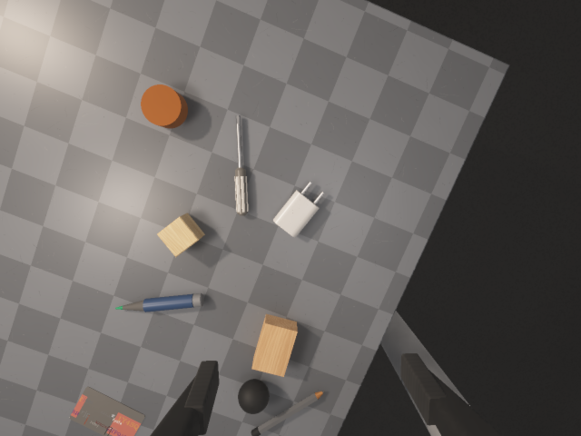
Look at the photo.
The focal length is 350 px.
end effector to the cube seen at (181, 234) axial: 0.269 metres
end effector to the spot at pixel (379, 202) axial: 0.301 metres
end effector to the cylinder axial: 0.279 metres
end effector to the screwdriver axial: 0.290 metres
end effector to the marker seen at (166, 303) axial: 0.284 metres
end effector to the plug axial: 0.284 metres
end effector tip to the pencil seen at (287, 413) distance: 0.380 metres
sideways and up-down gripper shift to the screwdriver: left 0.056 metres, up 0.057 metres
